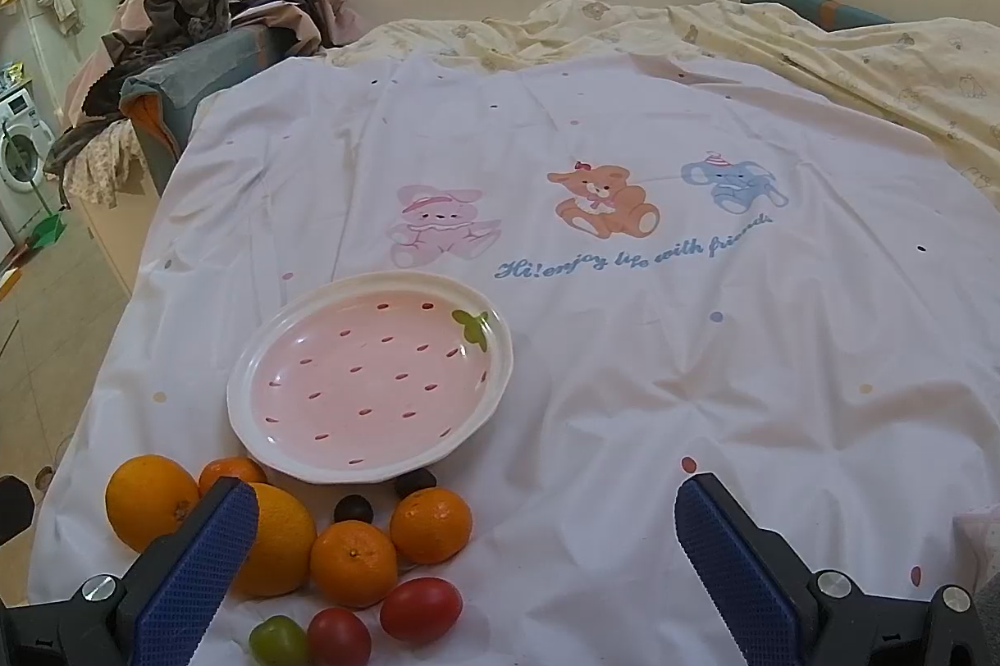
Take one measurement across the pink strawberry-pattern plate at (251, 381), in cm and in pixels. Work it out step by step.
Actual span: about 19.7 cm
Opposite edges: (230, 424), (509, 331)
Span in pixels = sqrt((509 - 230)^2 + (424 - 331)^2) = 294 px
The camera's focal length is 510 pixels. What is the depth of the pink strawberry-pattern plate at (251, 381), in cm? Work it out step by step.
Distance = focal length * actual span / span in pixels = 510 * 19.7 / 294 = 34.2 cm
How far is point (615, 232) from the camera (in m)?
0.446
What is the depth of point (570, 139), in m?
0.592
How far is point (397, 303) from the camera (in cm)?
40.3
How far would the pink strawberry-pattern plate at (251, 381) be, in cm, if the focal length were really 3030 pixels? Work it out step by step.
Distance = focal length * actual span / span in pixels = 3030 * 19.7 / 294 = 203.0 cm
